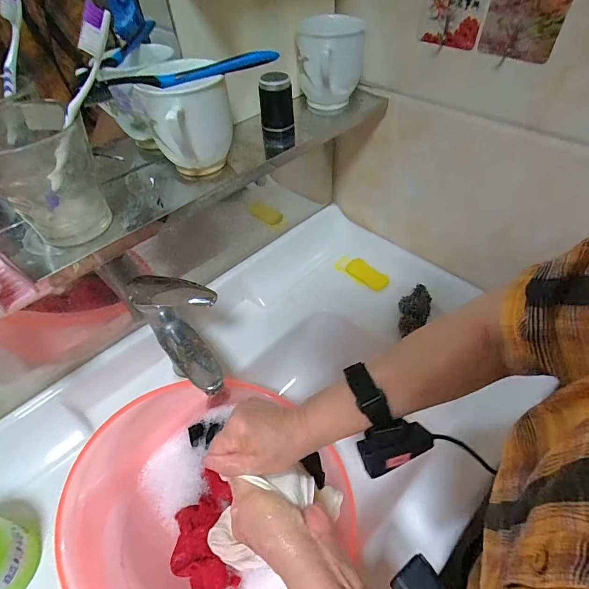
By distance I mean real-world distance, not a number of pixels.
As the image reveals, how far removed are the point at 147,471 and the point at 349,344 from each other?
13.59 inches

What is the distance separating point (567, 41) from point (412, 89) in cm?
18.0

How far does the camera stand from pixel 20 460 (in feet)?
1.550

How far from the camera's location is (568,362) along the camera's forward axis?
255 millimetres

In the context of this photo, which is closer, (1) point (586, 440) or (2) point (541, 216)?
(1) point (586, 440)

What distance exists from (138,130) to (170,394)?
13.40 inches

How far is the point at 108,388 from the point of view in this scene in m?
0.533

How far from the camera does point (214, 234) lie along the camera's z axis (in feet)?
1.943

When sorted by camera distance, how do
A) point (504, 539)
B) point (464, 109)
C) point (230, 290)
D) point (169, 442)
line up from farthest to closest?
point (230, 290) > point (169, 442) > point (464, 109) > point (504, 539)

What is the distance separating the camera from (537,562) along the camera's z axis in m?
0.197

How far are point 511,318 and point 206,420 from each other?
421 mm

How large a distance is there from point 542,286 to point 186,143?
1.060ft

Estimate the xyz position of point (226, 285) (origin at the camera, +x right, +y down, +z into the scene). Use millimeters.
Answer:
(-118, -16, 628)

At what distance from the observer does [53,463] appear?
488 millimetres

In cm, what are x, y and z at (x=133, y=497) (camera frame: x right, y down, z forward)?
(-21.3, 26.9, 48.1)

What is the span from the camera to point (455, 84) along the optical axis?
0.455 meters

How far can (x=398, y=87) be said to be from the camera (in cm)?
49.7

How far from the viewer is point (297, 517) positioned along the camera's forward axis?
30.1cm

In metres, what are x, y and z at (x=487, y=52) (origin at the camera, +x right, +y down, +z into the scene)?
(0.213, -0.267, 0.400)

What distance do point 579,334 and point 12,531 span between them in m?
0.559

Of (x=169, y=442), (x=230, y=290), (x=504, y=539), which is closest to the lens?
(x=504, y=539)

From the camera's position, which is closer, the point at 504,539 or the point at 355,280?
the point at 504,539

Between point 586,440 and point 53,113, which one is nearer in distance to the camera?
point 586,440
